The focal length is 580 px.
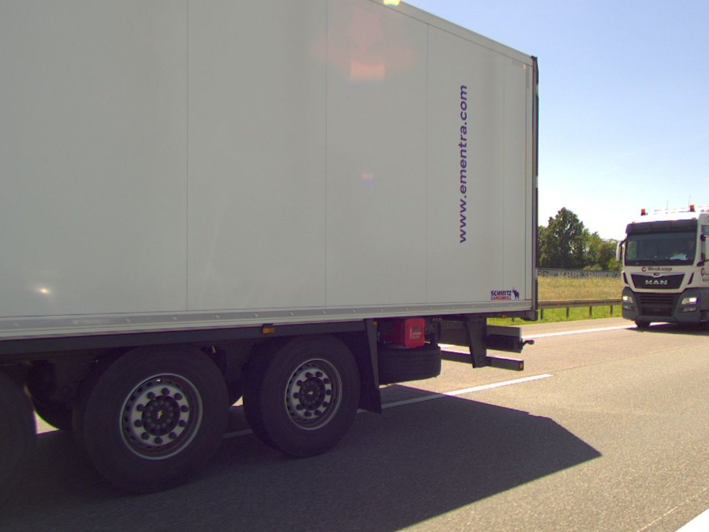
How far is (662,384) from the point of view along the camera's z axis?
8231 mm

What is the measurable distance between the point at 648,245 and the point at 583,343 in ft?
27.5

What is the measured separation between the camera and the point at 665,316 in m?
17.9

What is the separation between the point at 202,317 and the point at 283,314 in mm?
685

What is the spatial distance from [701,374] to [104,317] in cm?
900

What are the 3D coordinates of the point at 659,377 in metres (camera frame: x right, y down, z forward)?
(4.72, 1.66, 8.81)

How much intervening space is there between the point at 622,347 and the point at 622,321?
9258 millimetres

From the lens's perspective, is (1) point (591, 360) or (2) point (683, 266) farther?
(2) point (683, 266)

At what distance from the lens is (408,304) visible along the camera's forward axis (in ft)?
17.8

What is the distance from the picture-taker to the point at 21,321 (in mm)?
3448

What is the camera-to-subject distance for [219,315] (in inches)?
166

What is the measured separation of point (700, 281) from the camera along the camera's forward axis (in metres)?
17.2

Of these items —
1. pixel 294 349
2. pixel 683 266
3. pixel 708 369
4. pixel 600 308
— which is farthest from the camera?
pixel 600 308

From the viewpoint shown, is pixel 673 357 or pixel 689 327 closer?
pixel 673 357

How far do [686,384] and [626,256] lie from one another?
39.8 feet

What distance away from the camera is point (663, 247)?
20081mm

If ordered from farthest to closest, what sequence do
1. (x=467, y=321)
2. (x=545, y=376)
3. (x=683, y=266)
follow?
(x=683, y=266), (x=545, y=376), (x=467, y=321)

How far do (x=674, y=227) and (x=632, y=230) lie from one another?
4.24 ft

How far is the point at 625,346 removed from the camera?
13157mm

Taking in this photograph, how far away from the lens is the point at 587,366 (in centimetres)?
987

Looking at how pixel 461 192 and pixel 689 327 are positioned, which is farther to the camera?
pixel 689 327

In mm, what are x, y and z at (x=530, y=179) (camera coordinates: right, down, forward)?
(2047, -963, 6665)

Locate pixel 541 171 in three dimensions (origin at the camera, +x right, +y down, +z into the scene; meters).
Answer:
(2.21, -1.08, 6.80)
